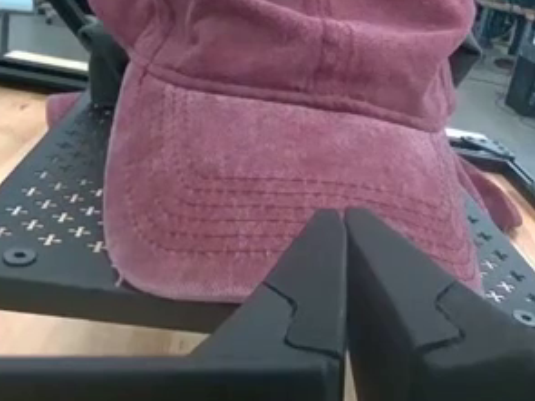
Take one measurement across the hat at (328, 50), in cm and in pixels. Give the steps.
Real size ≈ 13.2 cm
Endpoints: (130, 60), (456, 45)
Size in pixels = √((456 − 130)² + (60 − 45)²) = 326 px
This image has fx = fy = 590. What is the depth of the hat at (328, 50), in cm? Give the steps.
Depth = focal length × real size / size in pixels = 590 × 13.2 / 326 = 23.9 cm
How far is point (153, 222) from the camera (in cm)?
18.7
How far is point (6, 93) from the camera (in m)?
0.716
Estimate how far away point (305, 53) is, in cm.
20.7
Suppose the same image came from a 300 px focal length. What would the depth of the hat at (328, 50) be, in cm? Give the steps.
Depth = focal length × real size / size in pixels = 300 × 13.2 / 326 = 12.1 cm
